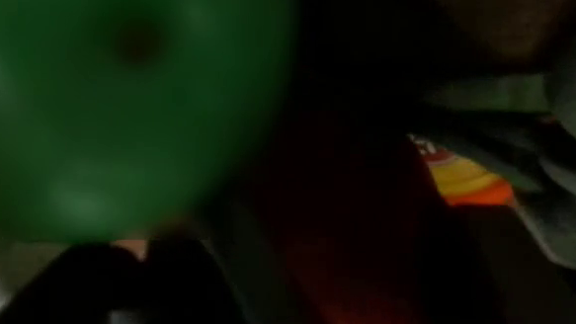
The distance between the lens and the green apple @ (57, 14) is 9.9 centimetres.
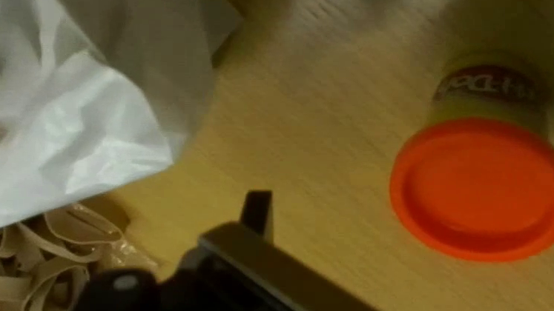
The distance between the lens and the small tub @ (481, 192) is 14.6 centimetres.
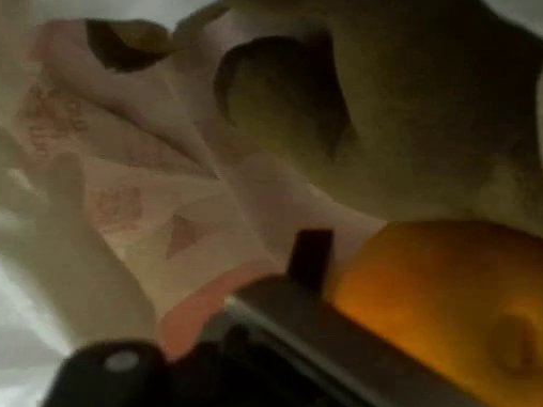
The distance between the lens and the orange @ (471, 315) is 19.2 centimetres.
